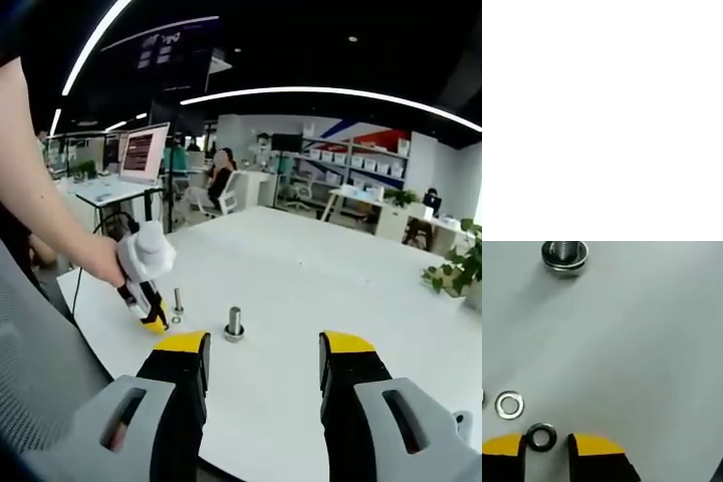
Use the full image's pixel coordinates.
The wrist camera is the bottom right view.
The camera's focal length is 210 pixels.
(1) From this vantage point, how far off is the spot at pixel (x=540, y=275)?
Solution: 14.5 cm
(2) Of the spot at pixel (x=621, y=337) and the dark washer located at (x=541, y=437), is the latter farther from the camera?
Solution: no
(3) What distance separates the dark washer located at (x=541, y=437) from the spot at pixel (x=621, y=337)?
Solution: 8.7 cm
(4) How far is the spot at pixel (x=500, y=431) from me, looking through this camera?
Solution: 11.4 cm
